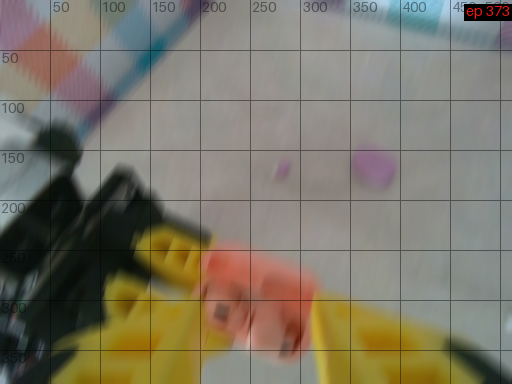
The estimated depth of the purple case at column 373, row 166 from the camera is 42 cm.
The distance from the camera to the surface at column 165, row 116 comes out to 60 cm.
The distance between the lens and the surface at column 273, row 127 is 52 cm.
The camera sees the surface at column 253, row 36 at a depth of 62 cm.
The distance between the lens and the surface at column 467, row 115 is 44 cm.
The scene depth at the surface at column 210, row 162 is 53 cm.
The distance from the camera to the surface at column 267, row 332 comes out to 14 cm.
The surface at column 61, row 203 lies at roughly 15 cm from the camera.
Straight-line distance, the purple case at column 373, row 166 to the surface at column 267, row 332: 34 cm.
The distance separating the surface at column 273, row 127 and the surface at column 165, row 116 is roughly 22 cm.
